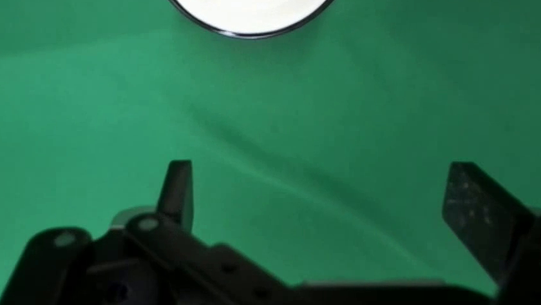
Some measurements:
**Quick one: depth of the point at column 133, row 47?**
Roughly 32.1 centimetres.

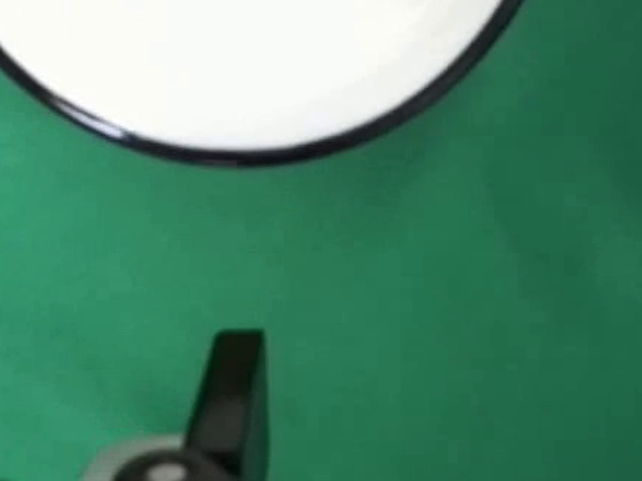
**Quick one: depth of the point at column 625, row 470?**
Roughly 29.0 centimetres.

